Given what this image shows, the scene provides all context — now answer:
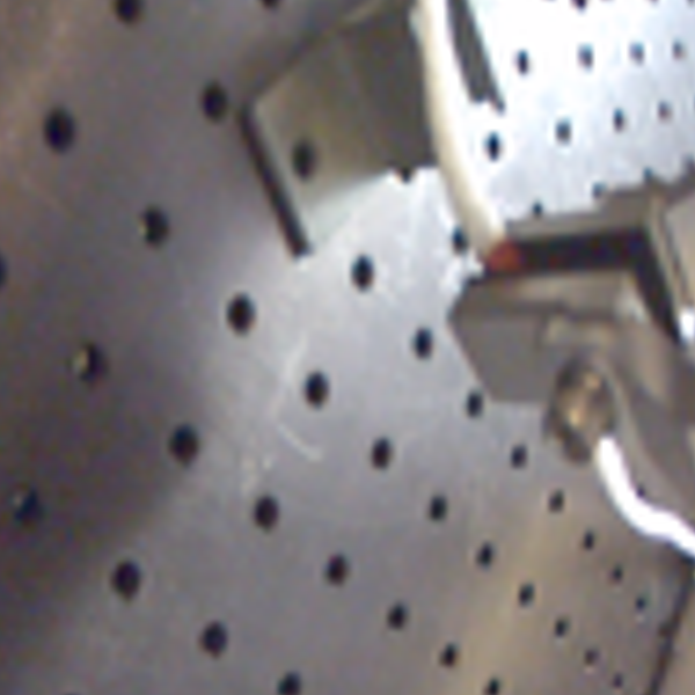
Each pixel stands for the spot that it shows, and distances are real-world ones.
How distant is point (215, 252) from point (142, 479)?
0.040 metres

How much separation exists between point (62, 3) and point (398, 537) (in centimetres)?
13.0

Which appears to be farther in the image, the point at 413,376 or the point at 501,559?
the point at 501,559

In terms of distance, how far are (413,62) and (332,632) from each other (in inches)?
4.21

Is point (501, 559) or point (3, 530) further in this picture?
point (501, 559)

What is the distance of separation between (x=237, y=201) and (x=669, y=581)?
9.15 inches

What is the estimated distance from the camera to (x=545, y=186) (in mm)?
234

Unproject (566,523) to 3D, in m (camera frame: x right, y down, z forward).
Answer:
(0.074, 0.045, 0.251)

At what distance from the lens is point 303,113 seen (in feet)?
0.569

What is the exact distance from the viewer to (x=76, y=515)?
148 millimetres

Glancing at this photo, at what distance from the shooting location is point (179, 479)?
0.163m

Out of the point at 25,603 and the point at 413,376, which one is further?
the point at 413,376

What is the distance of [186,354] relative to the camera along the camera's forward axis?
162 millimetres

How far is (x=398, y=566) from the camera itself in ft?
0.669

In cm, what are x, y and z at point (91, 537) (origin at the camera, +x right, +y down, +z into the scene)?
(-5.2, 3.0, 15.1)

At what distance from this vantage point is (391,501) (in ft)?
0.659

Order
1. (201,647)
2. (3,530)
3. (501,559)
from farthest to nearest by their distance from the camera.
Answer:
(501,559)
(201,647)
(3,530)

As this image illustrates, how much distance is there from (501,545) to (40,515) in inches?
5.49

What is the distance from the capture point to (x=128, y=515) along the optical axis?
0.511 ft

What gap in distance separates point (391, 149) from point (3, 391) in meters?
0.100

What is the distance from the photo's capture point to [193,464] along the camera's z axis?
16.5 cm

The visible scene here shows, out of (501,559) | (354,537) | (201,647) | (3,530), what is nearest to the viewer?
(3,530)

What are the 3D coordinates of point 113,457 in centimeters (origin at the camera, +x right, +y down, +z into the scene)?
(-4.8, 1.7, 15.3)
